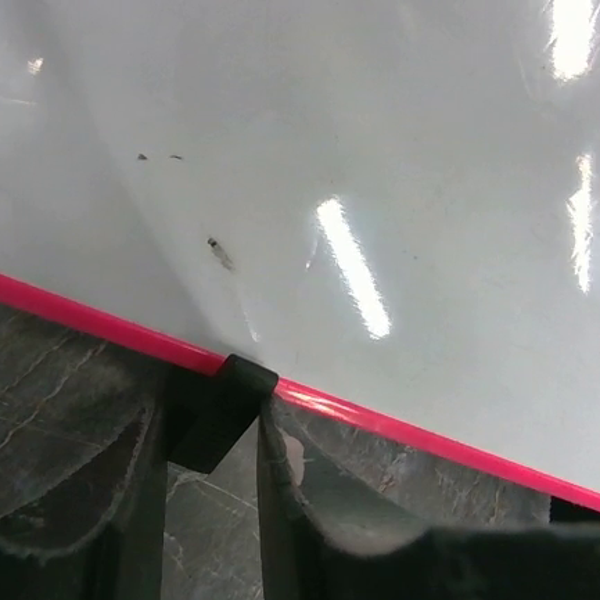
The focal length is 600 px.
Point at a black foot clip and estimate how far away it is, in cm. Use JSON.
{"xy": [219, 409], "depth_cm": 14.1}
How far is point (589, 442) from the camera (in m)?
0.182
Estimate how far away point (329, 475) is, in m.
0.094
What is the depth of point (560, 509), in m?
0.208
